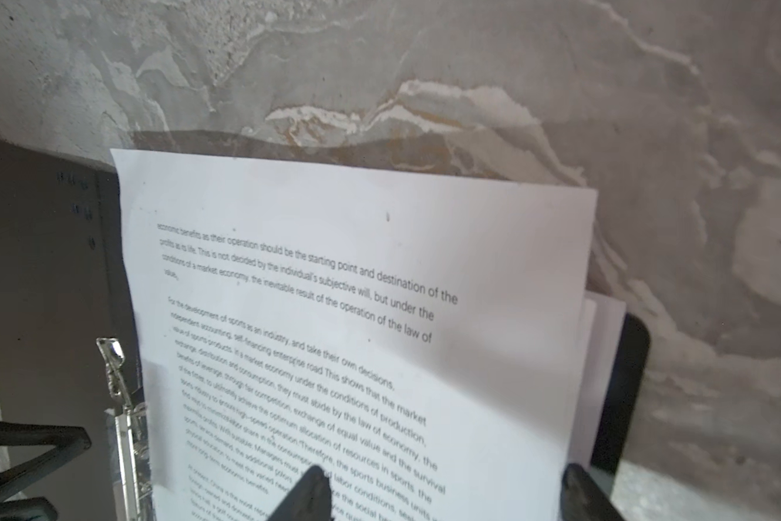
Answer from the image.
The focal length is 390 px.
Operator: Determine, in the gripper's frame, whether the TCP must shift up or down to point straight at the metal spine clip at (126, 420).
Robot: You'd move down.
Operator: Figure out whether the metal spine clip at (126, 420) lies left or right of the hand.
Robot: Left, as far as I can tell.
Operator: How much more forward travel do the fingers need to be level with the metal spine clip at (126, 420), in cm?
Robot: Approximately 8.9 cm.
